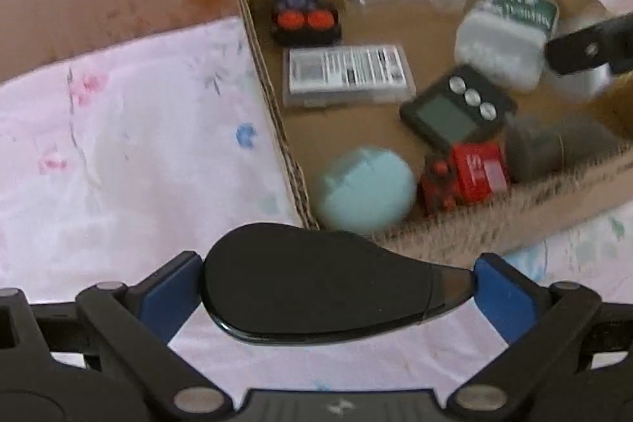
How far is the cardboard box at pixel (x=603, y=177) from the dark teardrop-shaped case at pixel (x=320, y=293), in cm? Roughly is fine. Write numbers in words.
Seventeen centimetres
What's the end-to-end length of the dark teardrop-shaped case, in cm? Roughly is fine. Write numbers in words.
Eight centimetres
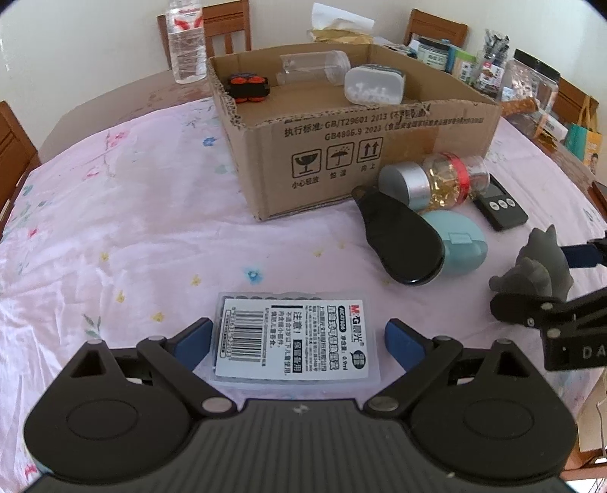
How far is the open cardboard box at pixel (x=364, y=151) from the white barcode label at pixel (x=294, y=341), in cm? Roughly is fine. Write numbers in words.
Thirteen centimetres
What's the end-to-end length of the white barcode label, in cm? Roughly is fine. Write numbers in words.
Eight centimetres
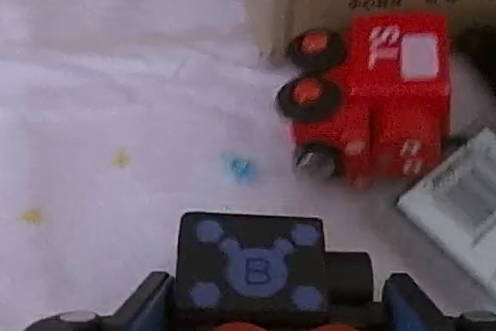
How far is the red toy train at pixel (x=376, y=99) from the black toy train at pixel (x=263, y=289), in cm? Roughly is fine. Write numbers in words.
Seven centimetres
